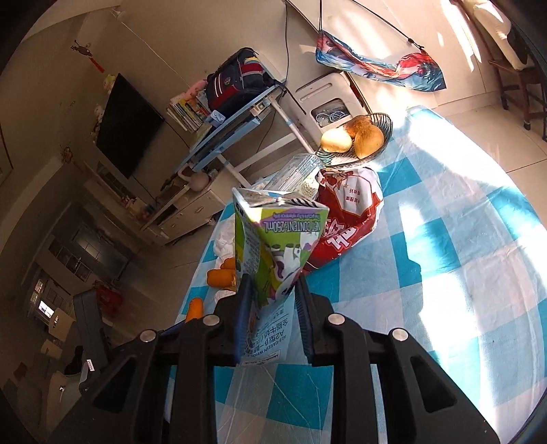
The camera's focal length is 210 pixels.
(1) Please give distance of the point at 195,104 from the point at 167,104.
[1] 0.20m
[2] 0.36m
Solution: 2
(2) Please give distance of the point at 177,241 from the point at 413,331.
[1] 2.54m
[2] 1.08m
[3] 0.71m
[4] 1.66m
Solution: 1
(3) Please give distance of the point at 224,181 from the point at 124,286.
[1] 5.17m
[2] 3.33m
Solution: 2
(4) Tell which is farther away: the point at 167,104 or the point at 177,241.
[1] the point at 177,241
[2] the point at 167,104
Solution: 1
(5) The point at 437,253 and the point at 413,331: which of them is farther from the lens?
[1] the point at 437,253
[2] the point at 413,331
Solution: 1
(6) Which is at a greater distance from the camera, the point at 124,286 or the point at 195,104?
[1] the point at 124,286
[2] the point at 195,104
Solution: 1
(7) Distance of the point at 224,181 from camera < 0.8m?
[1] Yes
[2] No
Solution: 2
